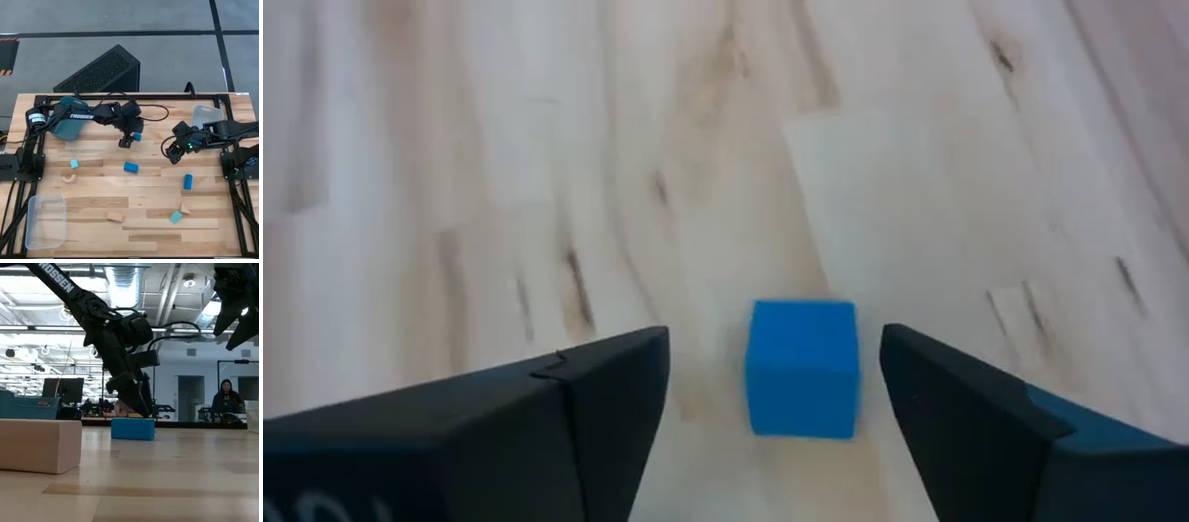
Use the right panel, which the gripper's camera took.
So how far away from us is the small dark blue cube located at (802, 367) in this picture? Reply in plain English.
I'd estimate 12.1 centimetres.
the small dark blue cube located at (802, 367), width
Reply in plain English.
About 2.9 centimetres, judging by the image.
